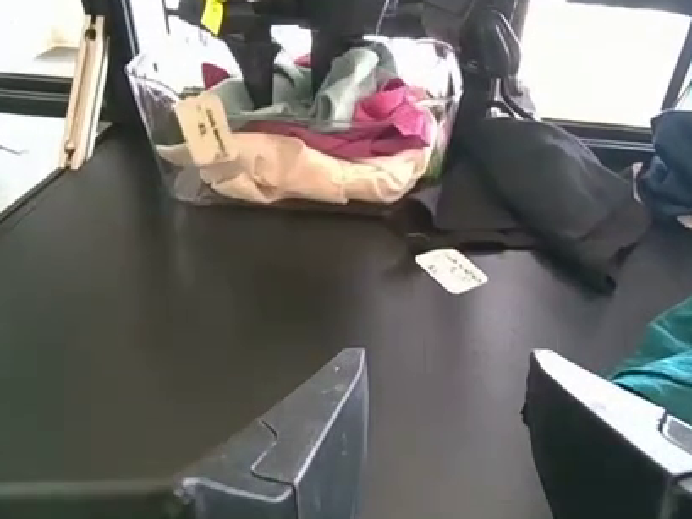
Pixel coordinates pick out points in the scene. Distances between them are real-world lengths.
**Question:** What is the distance between the spot at x=246, y=437 and the spot at x=659, y=63, measured point to point? Round it.
**Answer:** 113in

**Question:** camera distance: the spot at x=38, y=298 less than the spot at x=117, y=17? Return a boolean.
**Answer:** true

**Question:** Can you tell how far the spot at x=659, y=63 is from the camera? Round it.
**Answer:** 94in

**Question:** Need to know how much deeper the spot at x=22, y=174 is than the spot at x=290, y=31. Round it.
**Answer:** 75in

